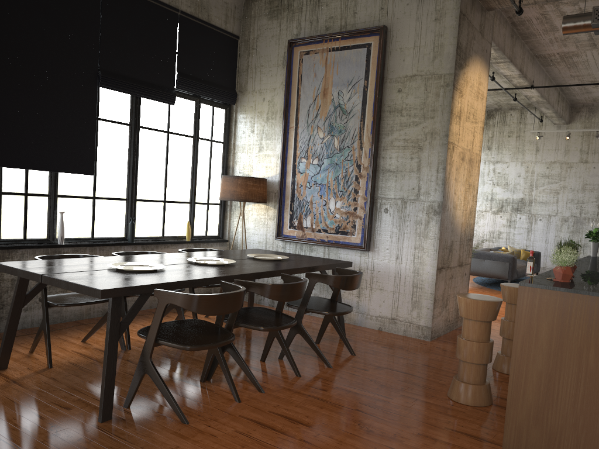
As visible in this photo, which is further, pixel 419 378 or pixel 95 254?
pixel 95 254

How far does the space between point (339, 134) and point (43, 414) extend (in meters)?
5.28

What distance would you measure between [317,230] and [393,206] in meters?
1.26

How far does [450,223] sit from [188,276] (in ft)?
13.0

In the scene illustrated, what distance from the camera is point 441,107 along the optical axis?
6.75 m

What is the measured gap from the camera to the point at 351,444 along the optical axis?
3777 mm

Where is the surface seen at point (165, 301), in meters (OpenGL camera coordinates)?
(-1.01, -0.46, -3.94)

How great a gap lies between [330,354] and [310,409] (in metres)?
1.65

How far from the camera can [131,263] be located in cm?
507

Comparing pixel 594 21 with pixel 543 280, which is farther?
pixel 594 21

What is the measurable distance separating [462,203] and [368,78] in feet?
7.28

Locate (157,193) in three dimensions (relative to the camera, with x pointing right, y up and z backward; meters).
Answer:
(-2.11, 0.71, -7.72)

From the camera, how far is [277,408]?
4319 mm

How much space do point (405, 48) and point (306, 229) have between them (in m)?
2.92

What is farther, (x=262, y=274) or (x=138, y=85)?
(x=138, y=85)

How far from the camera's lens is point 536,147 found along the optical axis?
53.8 feet

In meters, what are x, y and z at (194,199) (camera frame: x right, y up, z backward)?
(-1.68, 0.67, -8.28)

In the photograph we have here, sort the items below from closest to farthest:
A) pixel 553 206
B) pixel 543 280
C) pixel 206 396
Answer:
1. pixel 543 280
2. pixel 206 396
3. pixel 553 206

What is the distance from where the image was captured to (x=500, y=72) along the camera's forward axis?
1063cm

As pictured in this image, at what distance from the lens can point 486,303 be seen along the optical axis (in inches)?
181

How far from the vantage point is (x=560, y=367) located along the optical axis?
363 cm

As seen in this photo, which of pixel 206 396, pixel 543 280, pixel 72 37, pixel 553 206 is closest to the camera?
pixel 543 280

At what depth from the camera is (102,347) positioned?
566cm
